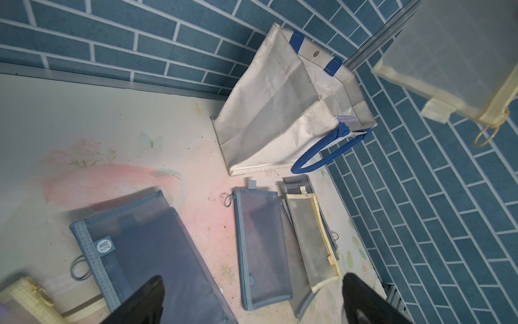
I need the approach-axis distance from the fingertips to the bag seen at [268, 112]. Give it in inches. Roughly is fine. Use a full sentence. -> The axial distance from the jaws to the bag seen at [268, 112] is 12 in.
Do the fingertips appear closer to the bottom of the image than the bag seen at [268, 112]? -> Yes.
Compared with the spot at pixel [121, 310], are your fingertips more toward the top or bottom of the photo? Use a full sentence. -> The fingertips are nearer the top of the photo than the spot at pixel [121, 310].
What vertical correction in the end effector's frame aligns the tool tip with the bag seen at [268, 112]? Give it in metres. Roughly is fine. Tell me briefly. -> It's 0.03 m up in the gripper's frame.
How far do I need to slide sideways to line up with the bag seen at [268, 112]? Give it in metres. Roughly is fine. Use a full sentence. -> The left/right displacement of the bag seen at [268, 112] relative to the tool tip is 0.03 m to the right.
